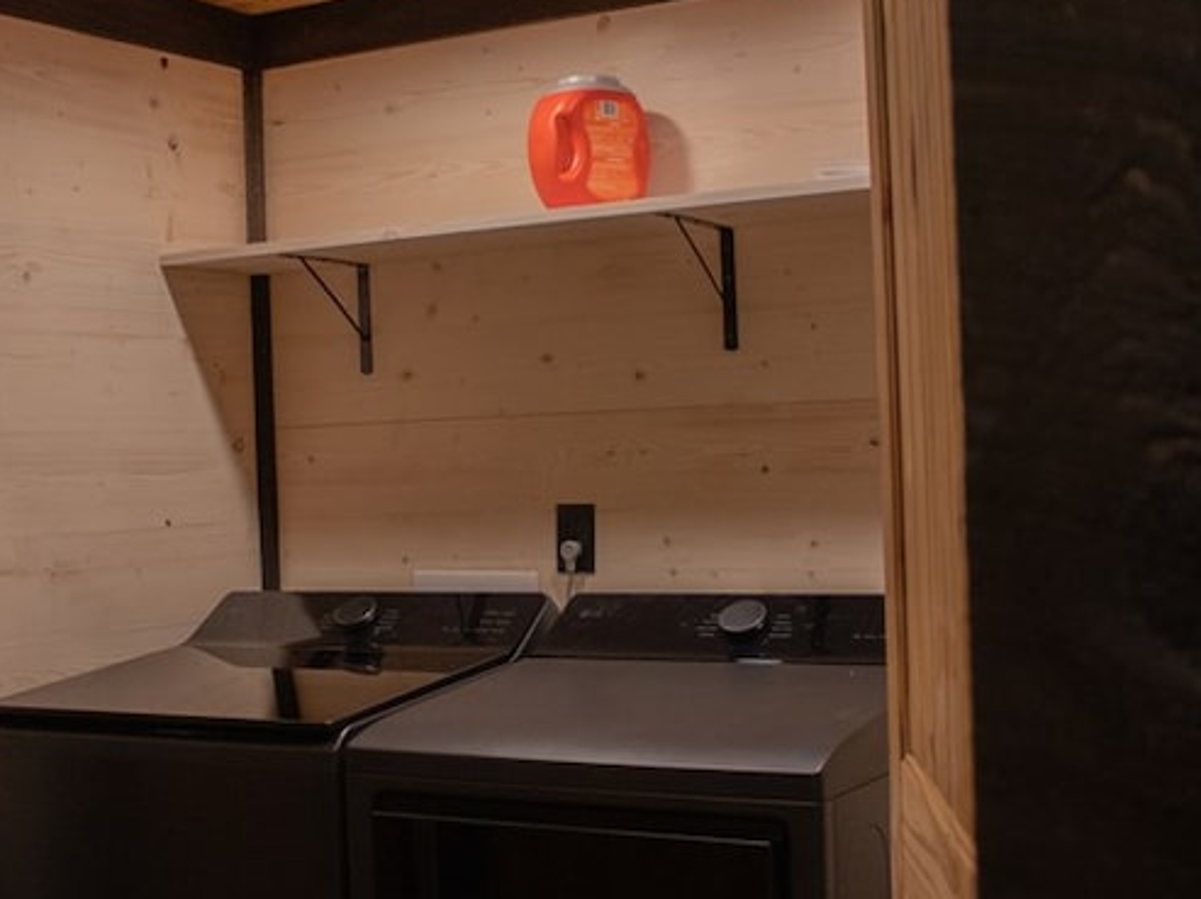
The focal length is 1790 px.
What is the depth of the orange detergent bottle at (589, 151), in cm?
278.3
